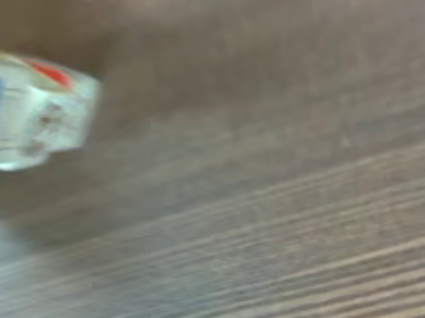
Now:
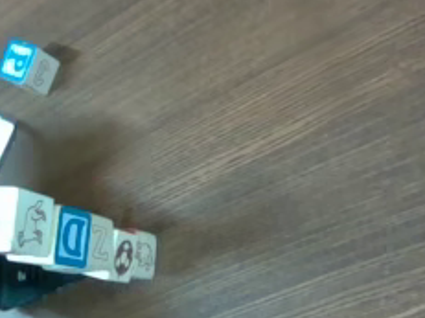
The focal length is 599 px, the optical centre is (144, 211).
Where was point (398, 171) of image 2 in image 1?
out of view
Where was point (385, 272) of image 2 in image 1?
out of view
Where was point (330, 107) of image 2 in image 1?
out of view
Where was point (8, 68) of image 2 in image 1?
out of view
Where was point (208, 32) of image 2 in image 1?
out of view
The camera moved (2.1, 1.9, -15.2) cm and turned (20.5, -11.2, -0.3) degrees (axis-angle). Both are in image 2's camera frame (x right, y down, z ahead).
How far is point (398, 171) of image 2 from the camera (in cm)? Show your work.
Same point in image 1: out of view, so can't triangulate
Depth by eye ≈ 33.7 cm
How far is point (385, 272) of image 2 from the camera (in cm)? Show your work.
Same point in image 1: out of view, so can't triangulate
Depth by eye ≈ 33.2 cm
